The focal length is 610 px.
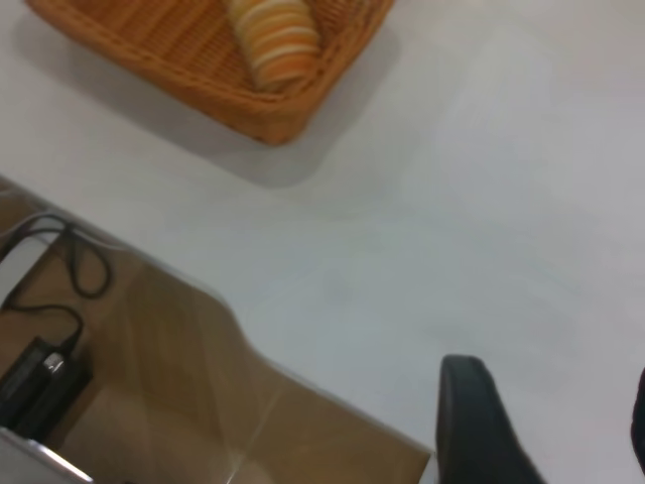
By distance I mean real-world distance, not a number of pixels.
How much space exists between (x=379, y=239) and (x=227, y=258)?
117 millimetres

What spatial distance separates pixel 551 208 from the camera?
0.49m

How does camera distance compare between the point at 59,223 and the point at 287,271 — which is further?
the point at 59,223

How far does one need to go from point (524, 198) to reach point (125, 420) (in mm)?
1015

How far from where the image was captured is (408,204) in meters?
0.49

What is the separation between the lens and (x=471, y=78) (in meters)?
0.54

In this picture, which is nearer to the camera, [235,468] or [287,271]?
[287,271]

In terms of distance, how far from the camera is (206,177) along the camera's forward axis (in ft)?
1.60

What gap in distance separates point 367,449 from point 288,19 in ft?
3.16

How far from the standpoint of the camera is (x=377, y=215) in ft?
1.58

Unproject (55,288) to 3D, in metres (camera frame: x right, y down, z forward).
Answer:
(-0.576, 0.093, 1.363)

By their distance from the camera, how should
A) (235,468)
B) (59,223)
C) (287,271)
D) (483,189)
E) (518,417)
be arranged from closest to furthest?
(518,417) → (287,271) → (483,189) → (235,468) → (59,223)

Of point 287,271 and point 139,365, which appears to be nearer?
point 287,271

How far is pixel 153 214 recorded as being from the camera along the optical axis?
472mm

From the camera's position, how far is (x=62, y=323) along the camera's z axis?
1.33 m

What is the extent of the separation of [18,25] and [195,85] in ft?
0.79

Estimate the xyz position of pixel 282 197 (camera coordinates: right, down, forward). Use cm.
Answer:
(-2.7, -3.9, 48.3)

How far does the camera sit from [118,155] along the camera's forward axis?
493mm

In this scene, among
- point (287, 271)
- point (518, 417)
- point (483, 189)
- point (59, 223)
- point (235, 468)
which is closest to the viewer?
point (518, 417)

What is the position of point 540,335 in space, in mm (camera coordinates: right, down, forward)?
(161, 64, 444)

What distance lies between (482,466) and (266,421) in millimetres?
1218

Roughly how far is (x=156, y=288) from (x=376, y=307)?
3.298 feet

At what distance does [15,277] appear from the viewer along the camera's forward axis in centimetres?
136.5
